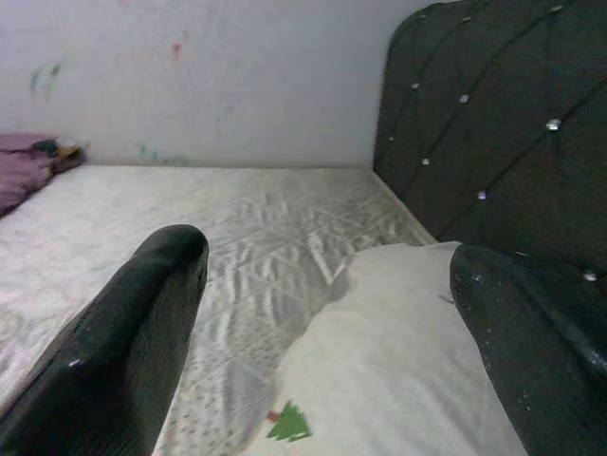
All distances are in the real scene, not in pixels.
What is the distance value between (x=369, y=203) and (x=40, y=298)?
83.7 centimetres

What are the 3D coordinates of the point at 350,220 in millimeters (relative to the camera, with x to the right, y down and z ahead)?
(120, -20, 1054)

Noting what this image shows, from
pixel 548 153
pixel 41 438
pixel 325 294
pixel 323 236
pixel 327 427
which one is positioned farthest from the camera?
pixel 323 236

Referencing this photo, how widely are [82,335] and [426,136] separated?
105.5 centimetres

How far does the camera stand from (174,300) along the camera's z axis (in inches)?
3.10

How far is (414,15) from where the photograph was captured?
45.52 inches

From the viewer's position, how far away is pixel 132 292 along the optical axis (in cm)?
6.9

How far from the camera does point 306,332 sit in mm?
503

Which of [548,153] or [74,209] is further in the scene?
[74,209]

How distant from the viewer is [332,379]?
0.397 metres

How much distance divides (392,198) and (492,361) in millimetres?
1143

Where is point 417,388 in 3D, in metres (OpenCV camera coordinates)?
(0.107, 0.154, 0.372)

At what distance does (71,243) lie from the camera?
0.874m

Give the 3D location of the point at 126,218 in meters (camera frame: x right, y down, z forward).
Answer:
(-0.462, -0.024, 0.995)

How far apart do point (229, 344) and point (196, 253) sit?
579mm

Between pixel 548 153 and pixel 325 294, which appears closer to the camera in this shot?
pixel 548 153

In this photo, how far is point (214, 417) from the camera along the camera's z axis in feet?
1.688

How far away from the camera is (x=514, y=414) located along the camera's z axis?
0.078 m

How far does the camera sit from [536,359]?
70 millimetres

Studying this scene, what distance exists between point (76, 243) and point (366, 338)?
74.0cm

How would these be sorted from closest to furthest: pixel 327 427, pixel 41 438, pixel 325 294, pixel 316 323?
pixel 41 438 < pixel 327 427 < pixel 316 323 < pixel 325 294

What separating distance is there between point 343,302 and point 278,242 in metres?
0.435

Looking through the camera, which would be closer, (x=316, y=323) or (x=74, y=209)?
(x=316, y=323)
